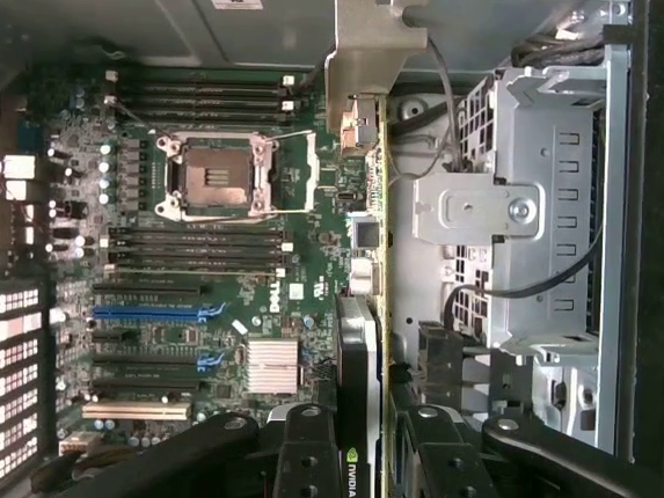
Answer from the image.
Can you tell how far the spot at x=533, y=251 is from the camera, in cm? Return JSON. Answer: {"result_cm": 31.0}
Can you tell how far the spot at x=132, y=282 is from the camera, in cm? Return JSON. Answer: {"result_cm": 38.3}
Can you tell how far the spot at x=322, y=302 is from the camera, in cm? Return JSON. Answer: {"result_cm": 38.7}
